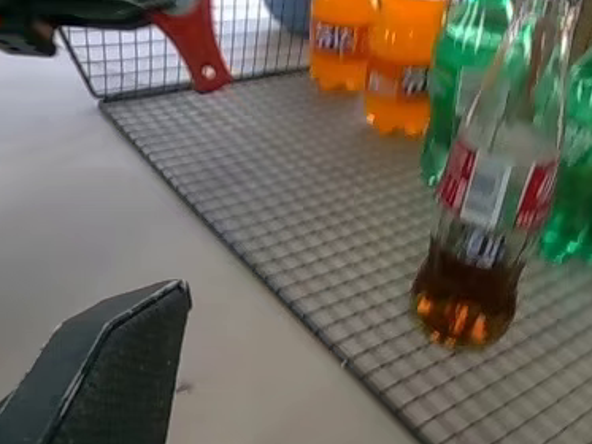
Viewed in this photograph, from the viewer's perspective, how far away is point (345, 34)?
52.4 centimetres

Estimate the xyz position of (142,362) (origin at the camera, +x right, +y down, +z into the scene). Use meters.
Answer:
(-0.020, 0.019, 0.084)

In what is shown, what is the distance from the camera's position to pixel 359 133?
19.56 inches

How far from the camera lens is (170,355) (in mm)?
95

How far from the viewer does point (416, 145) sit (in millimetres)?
485

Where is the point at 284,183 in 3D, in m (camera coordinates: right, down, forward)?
(-0.007, -0.026, 0.430)

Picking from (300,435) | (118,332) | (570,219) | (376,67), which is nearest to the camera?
(118,332)

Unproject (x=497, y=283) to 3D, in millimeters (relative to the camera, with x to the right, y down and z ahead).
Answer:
(96, 29, 291)

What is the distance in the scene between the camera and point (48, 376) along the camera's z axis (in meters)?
0.07

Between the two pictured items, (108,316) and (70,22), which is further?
(70,22)

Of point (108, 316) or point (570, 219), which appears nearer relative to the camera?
point (108, 316)

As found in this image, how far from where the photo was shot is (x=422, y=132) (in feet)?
1.60

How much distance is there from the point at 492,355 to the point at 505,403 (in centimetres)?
3.1

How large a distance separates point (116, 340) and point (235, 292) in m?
0.27

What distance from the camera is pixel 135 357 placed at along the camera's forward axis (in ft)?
0.27

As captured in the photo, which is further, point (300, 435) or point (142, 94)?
point (142, 94)

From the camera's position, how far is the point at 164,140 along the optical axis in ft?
1.54

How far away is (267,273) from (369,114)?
20.0 cm

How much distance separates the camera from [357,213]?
0.41m

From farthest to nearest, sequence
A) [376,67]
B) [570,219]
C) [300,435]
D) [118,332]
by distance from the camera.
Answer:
[376,67]
[570,219]
[300,435]
[118,332]

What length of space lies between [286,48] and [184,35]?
0.908 ft

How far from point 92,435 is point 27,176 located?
38.3 cm

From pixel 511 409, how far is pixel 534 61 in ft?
0.52
